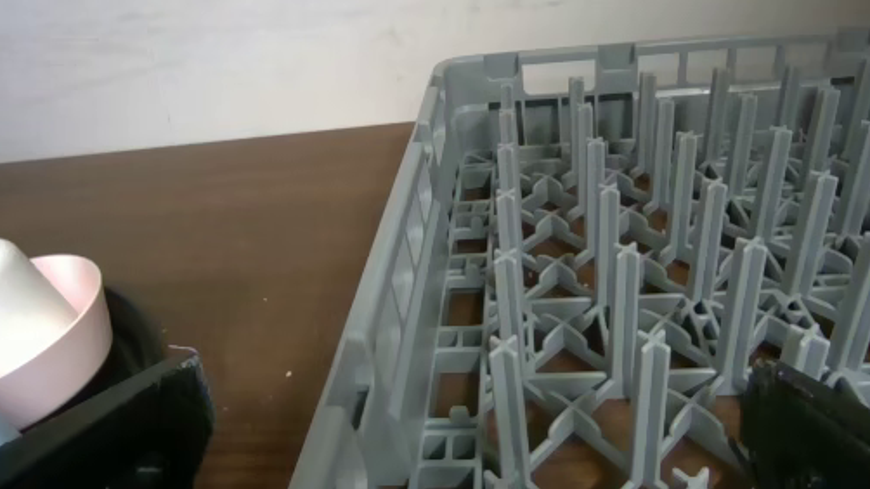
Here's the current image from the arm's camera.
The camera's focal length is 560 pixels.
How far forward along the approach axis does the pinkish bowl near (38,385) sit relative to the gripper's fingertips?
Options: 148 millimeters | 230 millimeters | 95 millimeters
148 millimeters
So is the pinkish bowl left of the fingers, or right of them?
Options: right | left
left
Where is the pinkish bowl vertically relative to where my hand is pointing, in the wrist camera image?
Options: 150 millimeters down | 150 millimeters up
150 millimeters down
